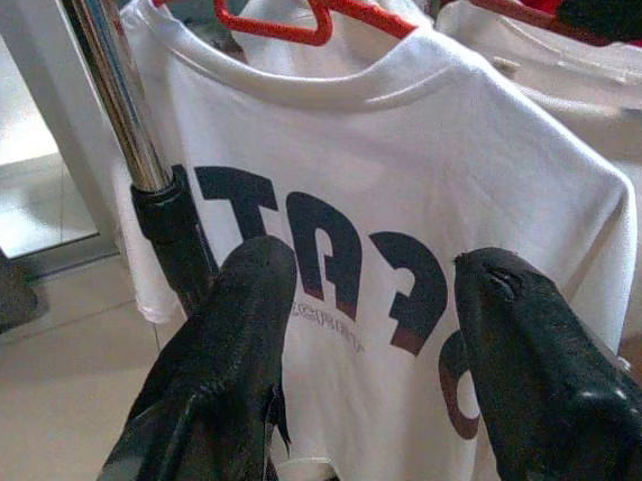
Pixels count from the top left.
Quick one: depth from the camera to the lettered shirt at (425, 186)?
approximately 0.256 m
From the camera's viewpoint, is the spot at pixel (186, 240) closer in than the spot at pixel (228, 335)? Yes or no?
no
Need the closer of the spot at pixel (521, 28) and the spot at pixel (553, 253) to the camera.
the spot at pixel (553, 253)
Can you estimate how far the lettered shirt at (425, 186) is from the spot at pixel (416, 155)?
approximately 0.020 m
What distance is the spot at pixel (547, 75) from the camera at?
approximately 0.390 m
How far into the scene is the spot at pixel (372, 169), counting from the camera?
approximately 0.273 m
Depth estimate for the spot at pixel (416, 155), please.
approximately 0.246 m
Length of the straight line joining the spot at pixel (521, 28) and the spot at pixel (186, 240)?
approximately 0.340 m
